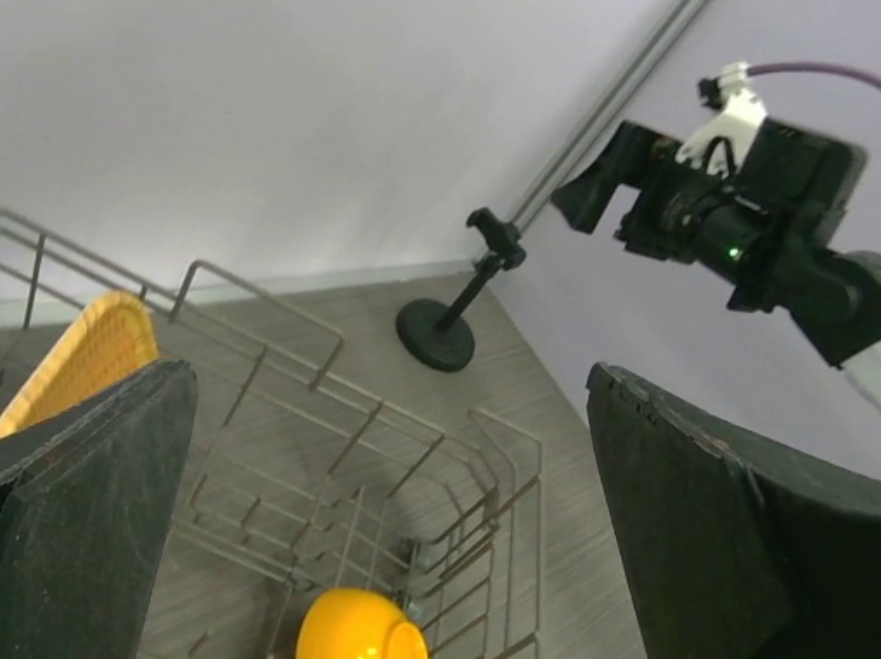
Which way is the yellow-orange round bowl at (359, 649) from the fingertips, left or right, and how far? Use a full sentence.
Lining my fingers up with the yellow-orange round bowl at (359, 649) takes a sideways move of 2.8 centimetres left.
sideways move needed to align with the woven yellow basket at (109, 345)? Use a full sentence.
Lining my fingers up with the woven yellow basket at (109, 345) takes a sideways move of 19.7 centimetres left.
Please tell me the depth of the yellow-orange round bowl at (359, 649) as seen from the camera. Use a full sentence.
Measured from the camera, the yellow-orange round bowl at (359, 649) is 46.0 centimetres away.
What's the approach distance from the fingertips to the woven yellow basket at (109, 345)? Use a full sentence.
Ignoring sideways offset, the woven yellow basket at (109, 345) is ahead of the fingertips along the gripper's axis by 18.7 centimetres.
